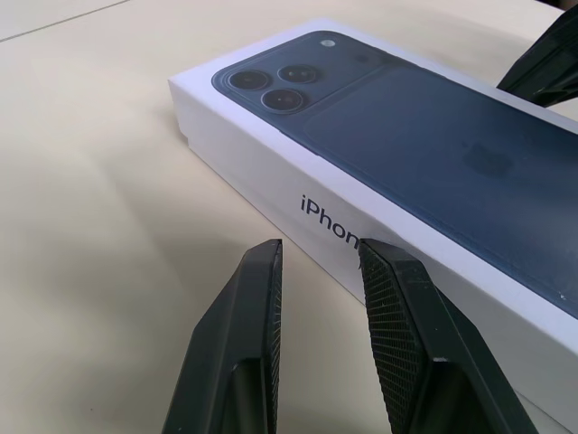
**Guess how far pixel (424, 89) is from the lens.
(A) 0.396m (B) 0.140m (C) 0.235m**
B

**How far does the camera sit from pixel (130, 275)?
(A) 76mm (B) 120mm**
B

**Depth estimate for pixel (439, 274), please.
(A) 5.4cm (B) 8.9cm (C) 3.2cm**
B

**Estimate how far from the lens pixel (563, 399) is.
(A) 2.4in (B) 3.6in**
B

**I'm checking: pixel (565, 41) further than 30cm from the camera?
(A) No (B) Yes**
A

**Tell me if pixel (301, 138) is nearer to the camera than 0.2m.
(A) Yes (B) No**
A

